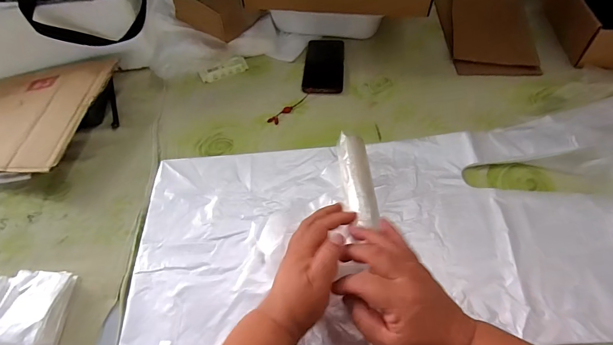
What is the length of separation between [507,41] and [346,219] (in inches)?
21.62

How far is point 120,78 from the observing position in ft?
2.262

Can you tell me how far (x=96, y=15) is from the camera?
595 millimetres

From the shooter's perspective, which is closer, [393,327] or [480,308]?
[393,327]

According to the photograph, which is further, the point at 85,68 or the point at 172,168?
the point at 85,68

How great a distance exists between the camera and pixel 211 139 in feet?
1.916

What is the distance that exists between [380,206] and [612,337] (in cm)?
28.7

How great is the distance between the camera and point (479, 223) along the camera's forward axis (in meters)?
0.461

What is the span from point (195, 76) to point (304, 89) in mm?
220

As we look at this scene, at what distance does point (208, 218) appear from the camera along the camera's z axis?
0.489 meters

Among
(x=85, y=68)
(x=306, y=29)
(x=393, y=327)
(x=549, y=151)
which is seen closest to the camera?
(x=393, y=327)

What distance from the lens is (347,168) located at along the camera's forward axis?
1.607 ft

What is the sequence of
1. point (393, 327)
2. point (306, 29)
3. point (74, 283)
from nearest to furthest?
point (393, 327) < point (74, 283) < point (306, 29)

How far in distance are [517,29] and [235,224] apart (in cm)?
68.0

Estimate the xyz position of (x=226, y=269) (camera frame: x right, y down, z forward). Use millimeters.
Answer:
(-104, 127, 445)

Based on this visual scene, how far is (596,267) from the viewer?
41.8cm

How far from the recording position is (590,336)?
0.374 metres

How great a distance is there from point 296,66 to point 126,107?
0.333 m

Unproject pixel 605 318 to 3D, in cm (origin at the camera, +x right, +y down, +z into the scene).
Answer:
(33.6, 16.5, 38.3)

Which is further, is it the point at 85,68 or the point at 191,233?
the point at 85,68

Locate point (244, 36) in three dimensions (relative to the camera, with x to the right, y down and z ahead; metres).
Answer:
(-0.129, -0.285, 0.712)

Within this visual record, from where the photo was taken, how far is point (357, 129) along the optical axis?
1.903ft

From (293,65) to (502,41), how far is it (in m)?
0.419
